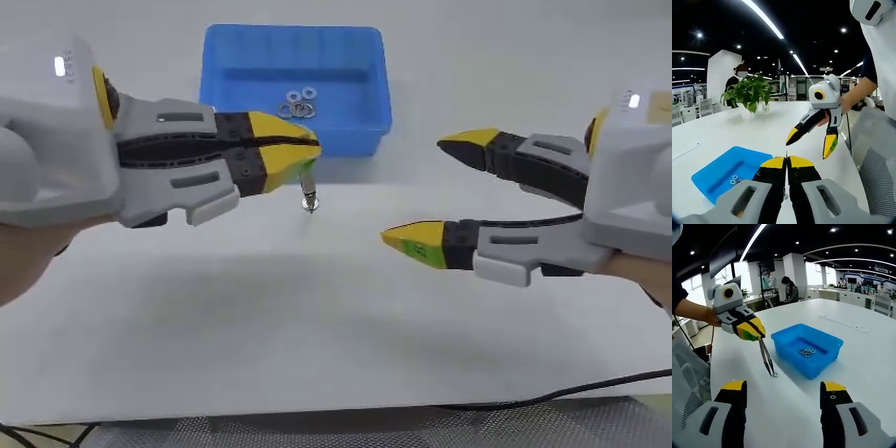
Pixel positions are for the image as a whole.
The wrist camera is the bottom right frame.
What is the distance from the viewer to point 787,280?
79.77 inches

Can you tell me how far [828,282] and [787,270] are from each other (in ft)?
10.247

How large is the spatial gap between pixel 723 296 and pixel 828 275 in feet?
23.062

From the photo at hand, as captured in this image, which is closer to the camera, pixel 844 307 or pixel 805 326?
pixel 805 326

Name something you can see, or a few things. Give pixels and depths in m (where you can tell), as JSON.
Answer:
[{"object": "washer", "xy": [775, 375], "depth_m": 0.218}, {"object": "container", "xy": [791, 340], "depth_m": 0.325}, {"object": "tweezers", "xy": [765, 357]}]

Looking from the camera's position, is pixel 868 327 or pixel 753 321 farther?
pixel 868 327

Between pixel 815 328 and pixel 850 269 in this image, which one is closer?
pixel 815 328

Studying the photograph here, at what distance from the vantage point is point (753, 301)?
6.812ft

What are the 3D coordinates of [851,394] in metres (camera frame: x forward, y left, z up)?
(0.136, -0.136, -0.116)

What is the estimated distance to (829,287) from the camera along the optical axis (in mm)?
4592

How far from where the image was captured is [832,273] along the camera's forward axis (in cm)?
518.9

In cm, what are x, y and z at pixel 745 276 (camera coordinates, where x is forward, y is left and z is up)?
(357.6, 169.6, 266.2)

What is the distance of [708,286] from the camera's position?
284.4 centimetres

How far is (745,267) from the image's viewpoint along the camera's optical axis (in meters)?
3.382

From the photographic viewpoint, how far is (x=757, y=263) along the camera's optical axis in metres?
1.637

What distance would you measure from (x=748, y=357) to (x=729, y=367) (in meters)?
0.069

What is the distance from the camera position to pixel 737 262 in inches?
121.04

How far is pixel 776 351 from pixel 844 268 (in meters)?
7.358
